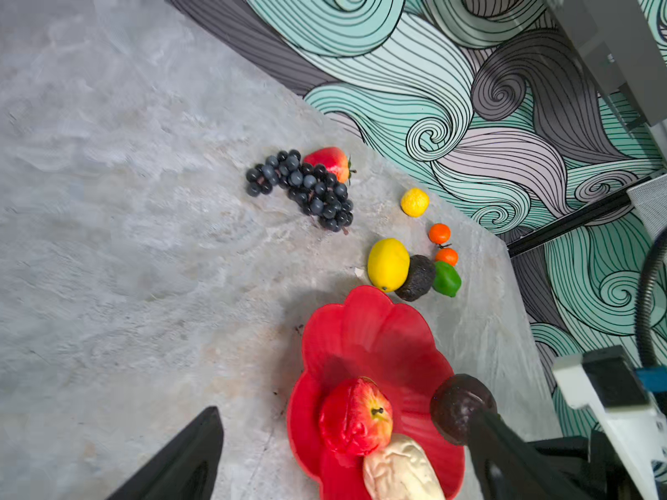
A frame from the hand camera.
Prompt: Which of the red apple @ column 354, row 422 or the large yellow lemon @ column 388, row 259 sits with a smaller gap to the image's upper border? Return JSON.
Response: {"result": "the large yellow lemon"}

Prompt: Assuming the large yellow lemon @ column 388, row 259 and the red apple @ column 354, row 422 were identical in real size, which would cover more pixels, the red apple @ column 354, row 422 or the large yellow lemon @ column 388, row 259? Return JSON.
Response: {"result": "the red apple"}

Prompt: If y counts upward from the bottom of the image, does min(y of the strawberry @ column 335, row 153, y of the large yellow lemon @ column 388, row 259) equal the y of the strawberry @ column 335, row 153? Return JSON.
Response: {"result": "no"}

